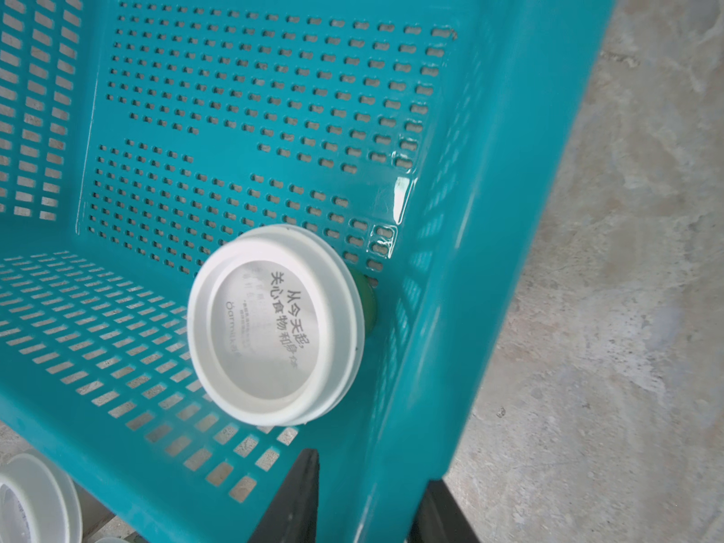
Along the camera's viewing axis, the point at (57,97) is 242 mm out.
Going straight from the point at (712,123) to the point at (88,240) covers 403 mm.
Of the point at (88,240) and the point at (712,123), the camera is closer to the point at (712,123).
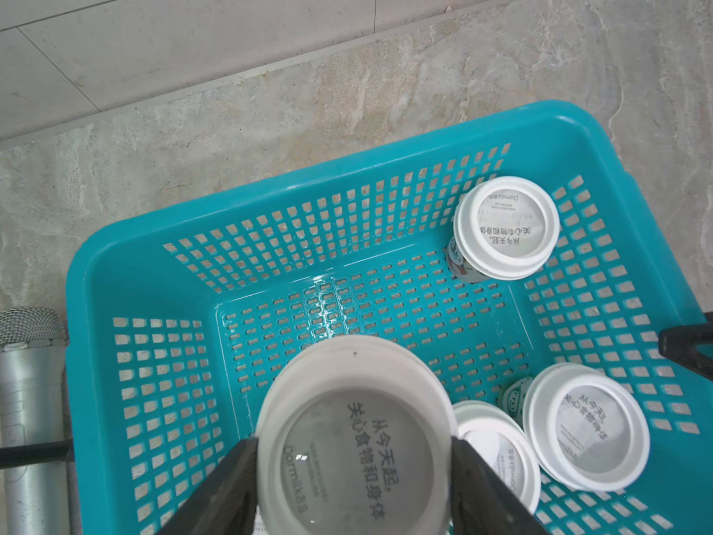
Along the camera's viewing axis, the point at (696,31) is 336 mm out.
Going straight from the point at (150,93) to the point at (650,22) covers 555 mm.
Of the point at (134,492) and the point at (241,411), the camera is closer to the point at (134,492).
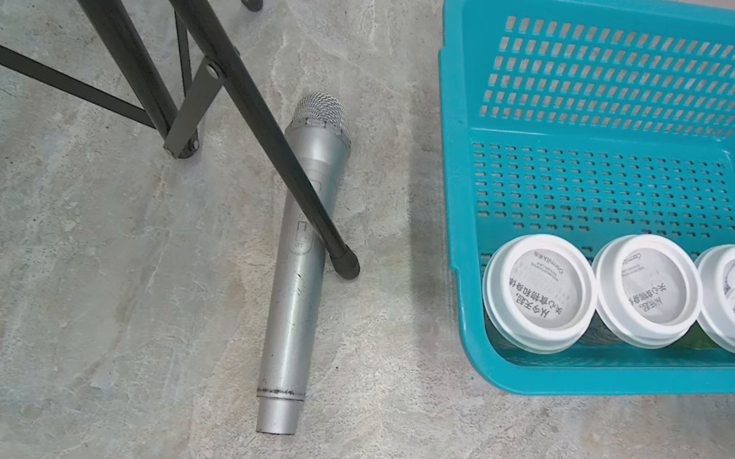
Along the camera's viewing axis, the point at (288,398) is 258 mm out.
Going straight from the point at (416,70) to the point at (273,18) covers 134 mm.
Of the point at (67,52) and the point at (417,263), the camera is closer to the point at (417,263).
